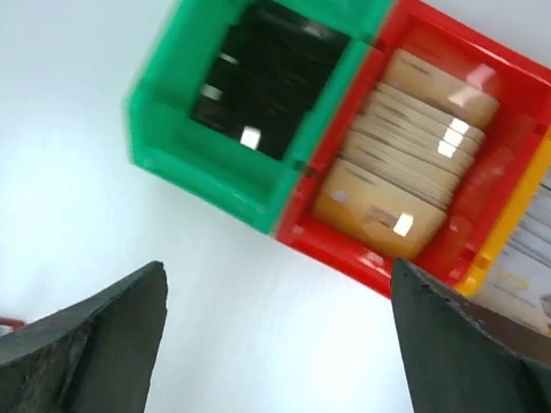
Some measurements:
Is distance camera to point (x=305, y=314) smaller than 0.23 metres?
no
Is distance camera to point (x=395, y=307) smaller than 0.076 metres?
no
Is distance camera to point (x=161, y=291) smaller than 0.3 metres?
yes
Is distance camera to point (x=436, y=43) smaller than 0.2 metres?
no
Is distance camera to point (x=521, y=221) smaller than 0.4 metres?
yes
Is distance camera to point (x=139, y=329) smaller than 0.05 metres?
no
